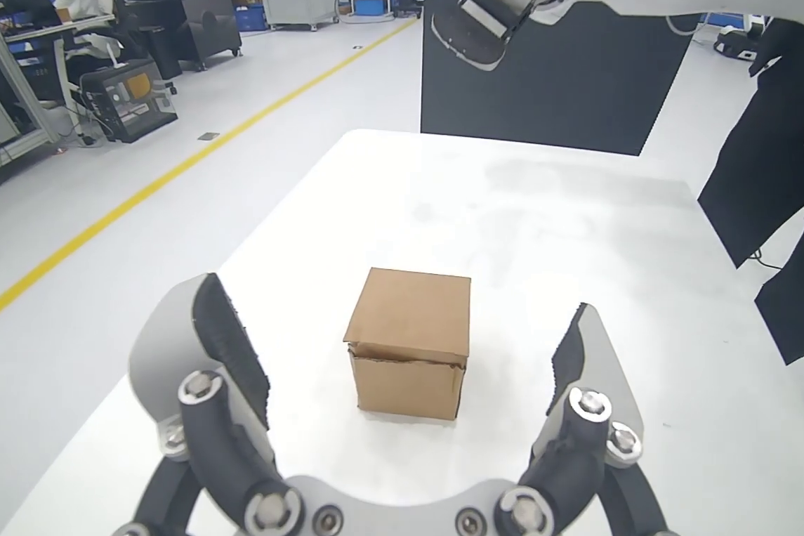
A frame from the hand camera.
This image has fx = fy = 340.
Planning a pinch grasp on the brown carton at pixel [408, 329]: how wide is it? [centimeters] Just the number. Answer: 8.1
